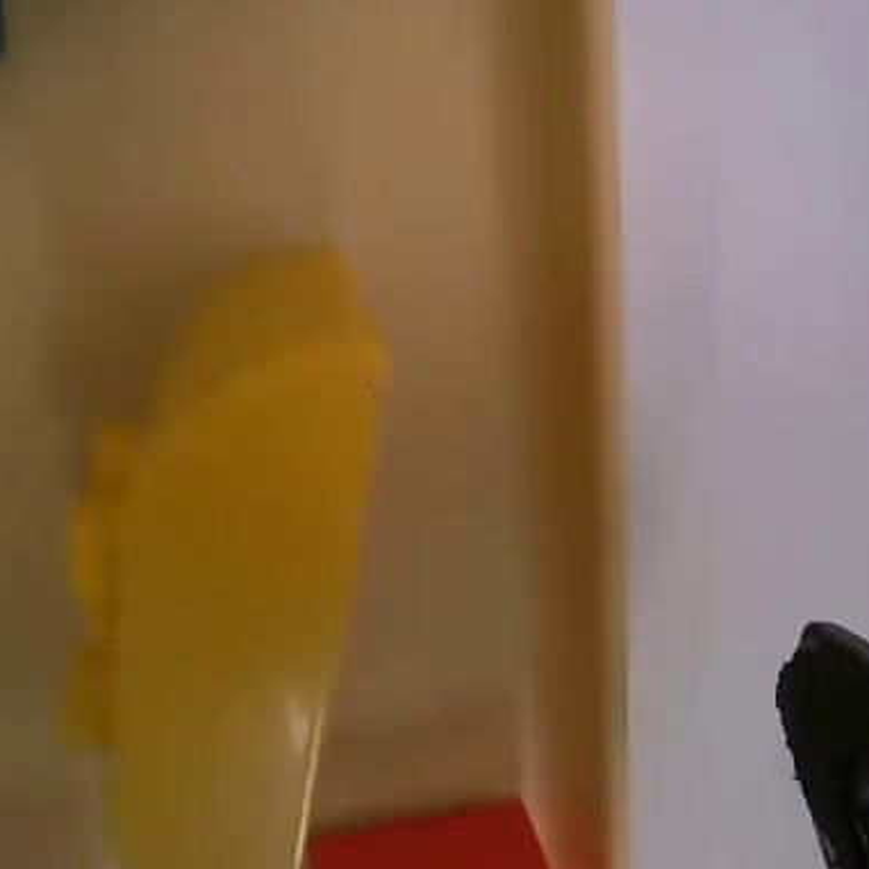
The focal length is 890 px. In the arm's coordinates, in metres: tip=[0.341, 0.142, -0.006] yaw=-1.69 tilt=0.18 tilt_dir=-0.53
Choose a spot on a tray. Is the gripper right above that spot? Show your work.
Tray: at (576, 251)
Going straight down, the gripper lands at: (344, 674)
Error right in the image ≈ 0.027 m
Error up in the image ≈ 0.042 m
Image right, in the arm's axes = (cos(yaw), sin(yaw)) = (cos(-1.69), sin(-1.69)) = (-0.119, -0.993)
Image up, in the arm's axes = (-sin(yaw), cos(yaw)) = (0.993, -0.119)
Move = error right · image right + error up · image up = 0.027 · (-0.119, -0.993) + 0.042 · (0.993, -0.119) = (0.038, -0.032) m
Goal = tip + move = (0.341, 0.142) + (0.038, -0.032) = (0.379, 0.110) m
Length of the move = √(0.038² + (-0.032)²) = 0.050 m
Lined up (within 0.02 m)? 0.050 ≥ 0.02, so no
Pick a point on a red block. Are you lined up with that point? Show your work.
Red block: at (437, 854)
Going straight down, the gripper lands at: (344, 674)
Error right in the image ≈ 0.014 m
Error up in the image ≈ -0.041 m
Image right, in the arm's axes = (cos(yaw), sin(yaw)) = (cos(-1.69), sin(-1.69)) = (-0.119, -0.993)
Image up, in the arm's axes = (-sin(yaw), cos(yaw)) = (0.993, -0.119)
Move = error right · image right + error up · image up = 0.014 · (-0.119, -0.993) + (-0.041) · (0.993, -0.119) = (-0.042, -0.009) m
Goal = tip + move = (0.341, 0.142) + (-0.042, -0.009) = (0.299, 0.133) m
Length of the move = √((-0.042)² + (-0.009)²) = 0.043 m
Lined up (within 0.02 m)? 0.043 ≥ 0.02, so no
